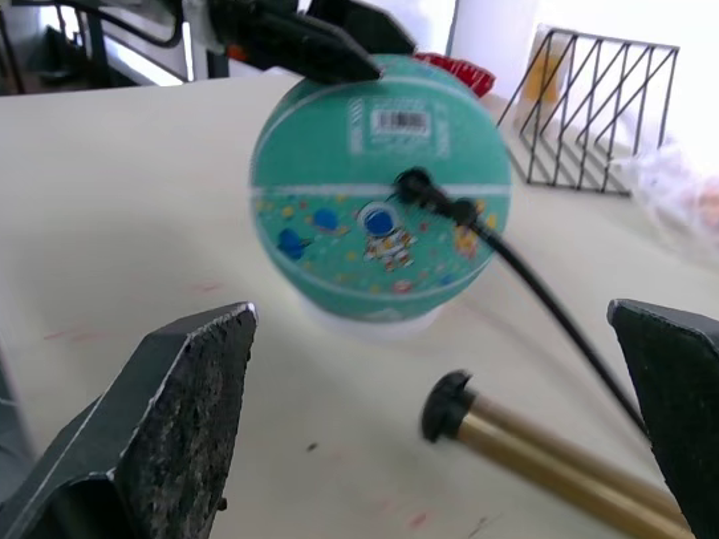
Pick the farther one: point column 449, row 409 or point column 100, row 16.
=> point column 100, row 16
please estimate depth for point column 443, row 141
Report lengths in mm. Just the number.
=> 279
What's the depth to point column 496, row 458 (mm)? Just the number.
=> 268
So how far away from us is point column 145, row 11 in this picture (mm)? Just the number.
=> 305
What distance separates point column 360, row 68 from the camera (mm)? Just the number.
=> 267
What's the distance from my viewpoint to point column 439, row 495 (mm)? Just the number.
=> 256
